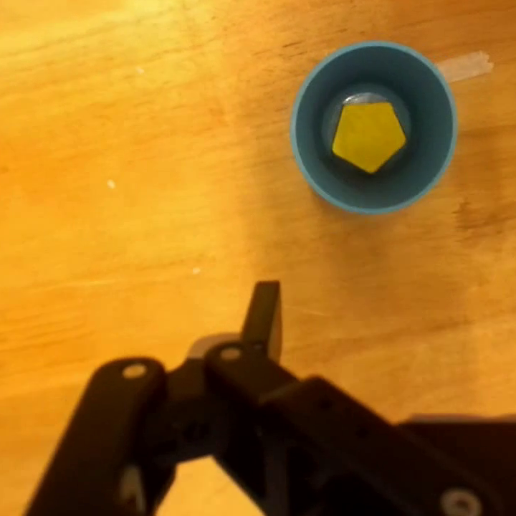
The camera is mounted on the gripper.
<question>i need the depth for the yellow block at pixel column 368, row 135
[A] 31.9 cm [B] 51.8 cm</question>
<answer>[A] 31.9 cm</answer>
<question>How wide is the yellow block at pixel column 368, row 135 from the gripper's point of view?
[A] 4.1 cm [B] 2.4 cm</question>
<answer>[A] 4.1 cm</answer>
